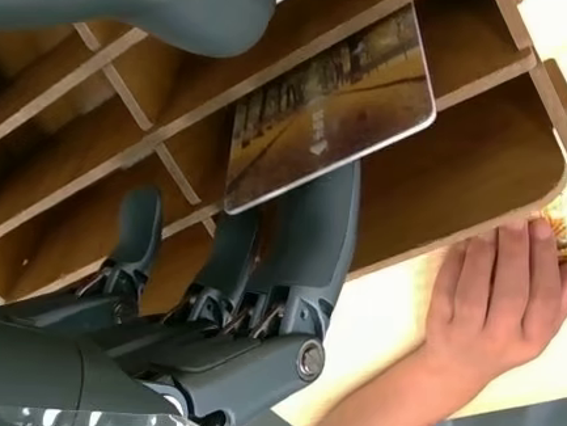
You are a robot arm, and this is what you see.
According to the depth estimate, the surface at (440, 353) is 379 mm from the camera.
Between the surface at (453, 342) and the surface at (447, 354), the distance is 14 mm.
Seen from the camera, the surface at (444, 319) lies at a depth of 366 mm.
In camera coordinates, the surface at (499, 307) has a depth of 341 mm.
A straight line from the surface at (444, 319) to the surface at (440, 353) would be 29 mm long.
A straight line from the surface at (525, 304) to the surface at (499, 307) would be 15 mm long.
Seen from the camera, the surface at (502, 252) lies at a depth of 345 mm.
